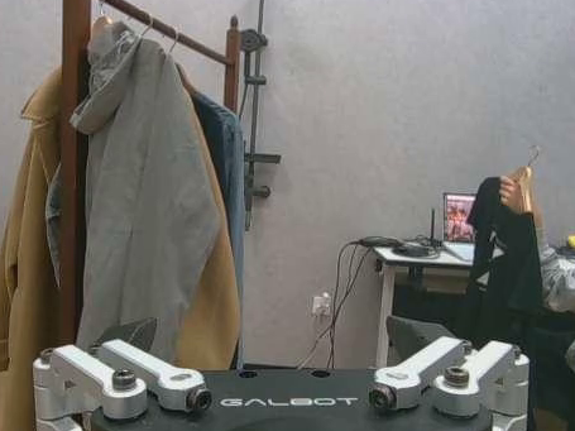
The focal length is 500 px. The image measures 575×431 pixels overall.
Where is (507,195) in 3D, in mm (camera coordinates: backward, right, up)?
(-1615, 689, 64)

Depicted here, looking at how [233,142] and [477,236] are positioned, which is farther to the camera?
[477,236]

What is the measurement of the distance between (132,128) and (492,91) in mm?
2165

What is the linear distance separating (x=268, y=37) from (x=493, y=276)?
5.010ft

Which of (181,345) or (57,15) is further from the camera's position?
(57,15)

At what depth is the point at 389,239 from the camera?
232.4 centimetres

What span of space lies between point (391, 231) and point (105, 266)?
1.948 meters

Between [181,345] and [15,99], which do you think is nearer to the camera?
[181,345]

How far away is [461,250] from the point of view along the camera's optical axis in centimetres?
221.8

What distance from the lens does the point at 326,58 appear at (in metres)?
2.461

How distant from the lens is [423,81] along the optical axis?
2.487 metres

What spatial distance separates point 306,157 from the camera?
2507 mm

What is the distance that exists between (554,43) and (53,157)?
244.1 centimetres

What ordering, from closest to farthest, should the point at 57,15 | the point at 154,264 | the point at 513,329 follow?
the point at 154,264
the point at 513,329
the point at 57,15

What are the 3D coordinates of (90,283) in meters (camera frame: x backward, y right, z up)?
(-0.783, -0.319, -0.111)

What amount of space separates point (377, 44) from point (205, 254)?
1.955 metres

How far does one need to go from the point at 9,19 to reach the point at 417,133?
2134 mm

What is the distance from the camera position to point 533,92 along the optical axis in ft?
8.234

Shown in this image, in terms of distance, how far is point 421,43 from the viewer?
2468 millimetres

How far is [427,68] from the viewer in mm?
2481

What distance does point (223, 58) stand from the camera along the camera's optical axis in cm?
156.6

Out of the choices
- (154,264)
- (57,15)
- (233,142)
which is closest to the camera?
(154,264)

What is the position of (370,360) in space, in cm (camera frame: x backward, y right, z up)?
(-255.6, 41.9, -73.5)
